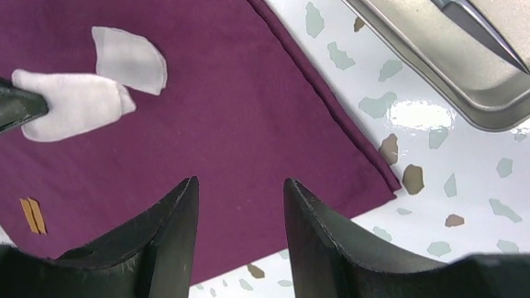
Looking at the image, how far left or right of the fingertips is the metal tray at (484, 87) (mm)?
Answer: right 123 mm
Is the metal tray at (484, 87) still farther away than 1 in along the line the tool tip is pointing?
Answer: yes
